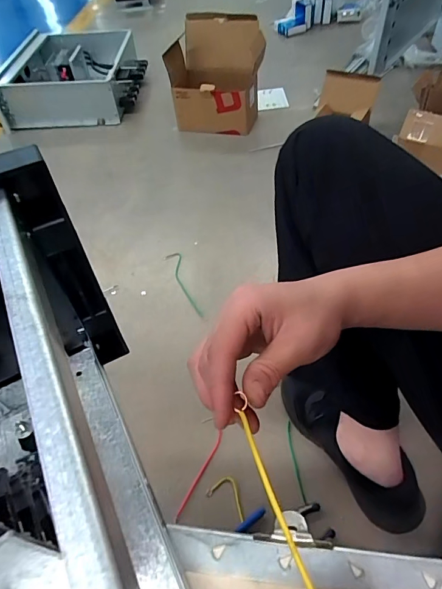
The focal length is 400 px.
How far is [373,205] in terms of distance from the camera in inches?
17.49

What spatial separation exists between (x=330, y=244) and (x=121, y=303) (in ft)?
2.09

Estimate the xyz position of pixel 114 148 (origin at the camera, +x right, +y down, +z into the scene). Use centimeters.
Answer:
(-37.7, -52.1, 138.1)

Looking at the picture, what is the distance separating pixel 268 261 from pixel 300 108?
755 millimetres

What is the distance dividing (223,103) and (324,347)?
1235mm

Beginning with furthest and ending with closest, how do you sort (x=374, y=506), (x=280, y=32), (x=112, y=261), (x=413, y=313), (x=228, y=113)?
(x=280, y=32) → (x=228, y=113) → (x=112, y=261) → (x=374, y=506) → (x=413, y=313)

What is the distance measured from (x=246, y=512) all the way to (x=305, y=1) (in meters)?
2.25

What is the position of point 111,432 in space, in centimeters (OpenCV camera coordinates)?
(-7.8, 9.8, 29.1)

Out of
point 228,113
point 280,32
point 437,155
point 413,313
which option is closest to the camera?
point 413,313

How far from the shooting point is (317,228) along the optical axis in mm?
457

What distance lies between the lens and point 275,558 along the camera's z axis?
245 millimetres

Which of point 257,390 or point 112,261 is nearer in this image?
point 257,390

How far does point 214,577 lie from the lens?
24.2 centimetres

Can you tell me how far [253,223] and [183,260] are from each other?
22.4 centimetres

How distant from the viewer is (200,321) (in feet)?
3.09

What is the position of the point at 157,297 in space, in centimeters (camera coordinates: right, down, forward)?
(-15.7, 0.6, 98.7)

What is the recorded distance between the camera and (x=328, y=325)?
0.30 m

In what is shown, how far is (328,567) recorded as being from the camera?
0.24 m

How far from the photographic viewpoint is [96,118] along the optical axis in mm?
1483

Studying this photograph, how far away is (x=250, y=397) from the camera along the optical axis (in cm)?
25.7

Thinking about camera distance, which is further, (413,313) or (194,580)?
(413,313)

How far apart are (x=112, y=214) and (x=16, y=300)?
1052mm
